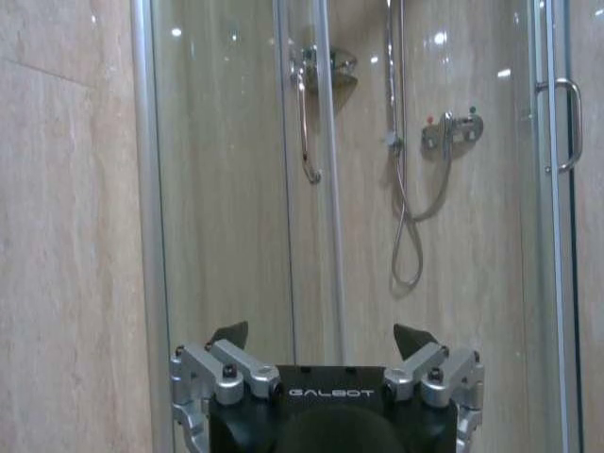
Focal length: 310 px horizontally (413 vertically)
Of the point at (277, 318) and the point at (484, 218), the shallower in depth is the point at (277, 318).
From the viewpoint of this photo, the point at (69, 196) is 600 mm away.
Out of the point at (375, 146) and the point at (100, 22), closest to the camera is the point at (100, 22).
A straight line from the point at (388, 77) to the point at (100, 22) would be 993 mm long.
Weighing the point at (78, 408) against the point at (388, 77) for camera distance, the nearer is the point at (78, 408).
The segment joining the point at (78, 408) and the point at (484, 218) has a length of 1232 mm.
